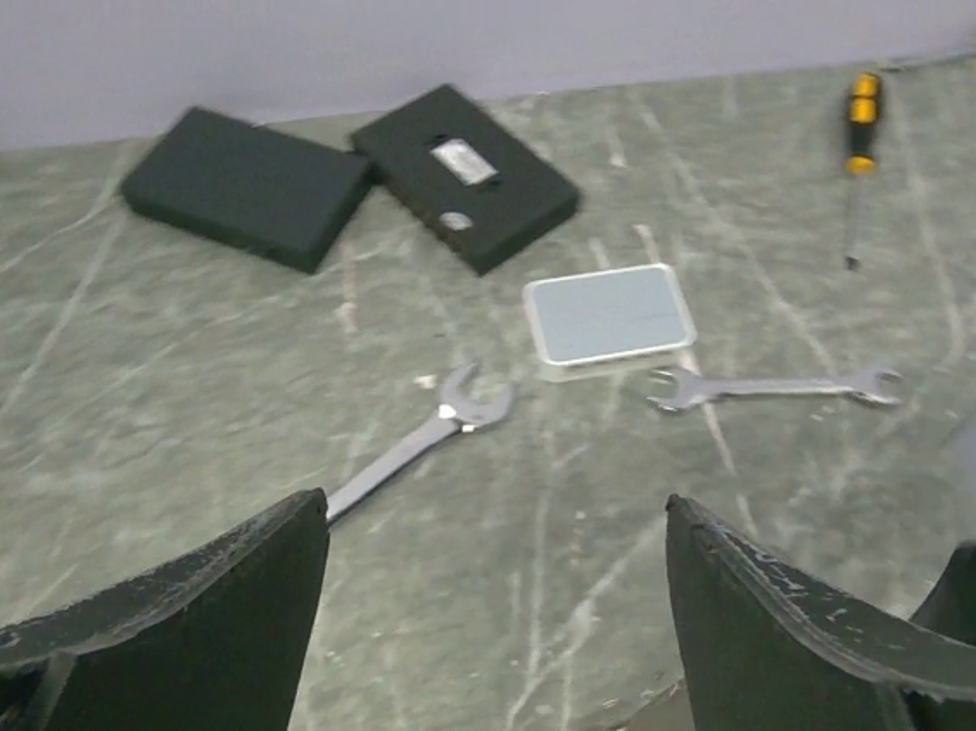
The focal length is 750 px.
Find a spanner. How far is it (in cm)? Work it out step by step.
Pixel: (859, 384)
Endpoints: (676, 388), (880, 388)
Size in the image = 880 - 676 = 204 px
Real size ≈ 13.8 cm
Distance = focal length · real size / size in the image = 750 · 13.8 / 204 = 50.7 cm
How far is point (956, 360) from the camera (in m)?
0.517
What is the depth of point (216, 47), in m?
0.559
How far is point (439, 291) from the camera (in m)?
0.532
